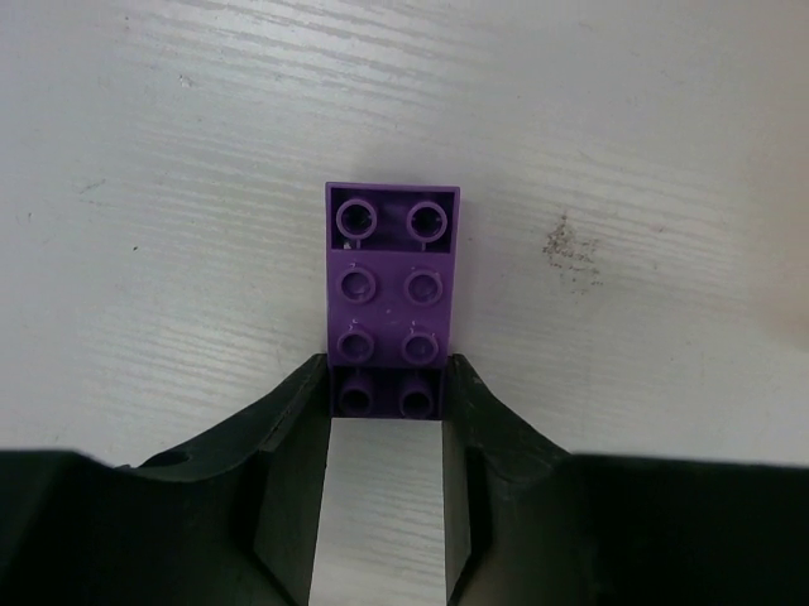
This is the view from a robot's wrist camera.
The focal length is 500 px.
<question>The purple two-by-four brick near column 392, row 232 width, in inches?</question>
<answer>Approximately 1.2 inches.</answer>
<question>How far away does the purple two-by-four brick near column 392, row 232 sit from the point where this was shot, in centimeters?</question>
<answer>Approximately 12.4 centimeters.</answer>
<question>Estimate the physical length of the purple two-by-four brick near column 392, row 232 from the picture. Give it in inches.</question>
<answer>Maybe 2.5 inches.</answer>
